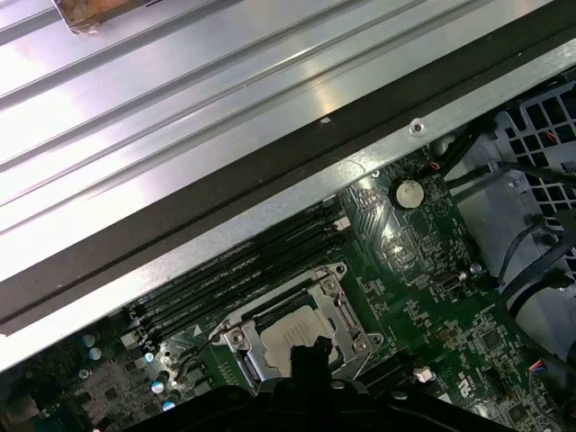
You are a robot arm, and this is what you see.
Question: i need the depth for the spot at (x=216, y=223)
(in inches) Return JSON.
Answer: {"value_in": 3.4}

Question: Tell me how far it is between the spot at (x=153, y=133) and the spot at (x=202, y=88). (in inches) Return JSON.
Answer: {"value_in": 1.9}

Question: how far between the spot at (x=216, y=223) and the spot at (x=132, y=342)
(in inches) Return JSON.
Answer: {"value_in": 6.6}

Question: I need to know: is the spot at (x=298, y=250) over 16 inches from the camera? Return JSON.
Answer: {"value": false}

Question: Checking: how far is the spot at (x=315, y=184) from my camera right now in inches? Return JSON.
Answer: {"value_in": 3.5}

Question: Please tell me the depth of the spot at (x=153, y=133) as seen from the camera. (in inches) Return JSON.
Answer: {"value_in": 9.8}

